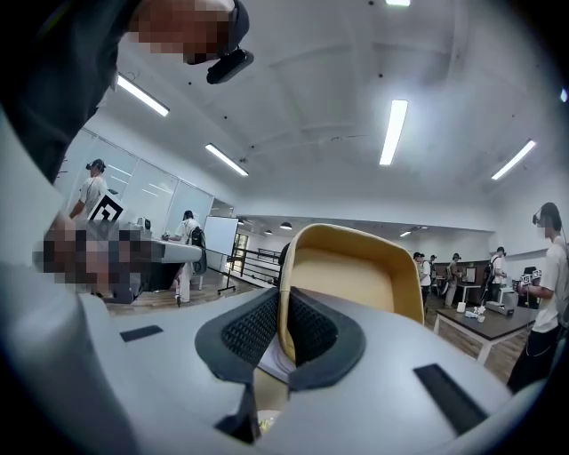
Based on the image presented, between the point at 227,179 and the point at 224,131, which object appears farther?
the point at 227,179

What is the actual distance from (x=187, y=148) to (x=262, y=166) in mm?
2357

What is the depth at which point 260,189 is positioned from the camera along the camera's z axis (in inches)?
178.94

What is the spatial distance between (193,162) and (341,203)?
4.345m

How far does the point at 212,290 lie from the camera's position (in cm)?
285.9

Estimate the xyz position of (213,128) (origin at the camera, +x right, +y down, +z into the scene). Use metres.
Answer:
(-1.799, -2.413, 2.727)

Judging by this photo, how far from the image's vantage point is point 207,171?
372.4 centimetres

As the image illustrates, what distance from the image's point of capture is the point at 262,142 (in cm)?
327.4

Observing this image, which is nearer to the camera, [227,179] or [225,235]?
[225,235]

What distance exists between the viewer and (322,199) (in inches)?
141.82

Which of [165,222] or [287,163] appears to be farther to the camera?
[287,163]

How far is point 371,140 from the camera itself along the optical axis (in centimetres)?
244.7

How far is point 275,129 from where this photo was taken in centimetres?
279.0

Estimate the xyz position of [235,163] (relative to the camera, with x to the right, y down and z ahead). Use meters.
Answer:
(-1.195, -1.437, 2.935)

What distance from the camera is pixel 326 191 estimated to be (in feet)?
11.806

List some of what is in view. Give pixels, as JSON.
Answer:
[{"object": "yellow chair", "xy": [356, 266]}]

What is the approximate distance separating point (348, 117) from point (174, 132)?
4280 mm

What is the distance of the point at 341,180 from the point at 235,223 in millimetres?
3032
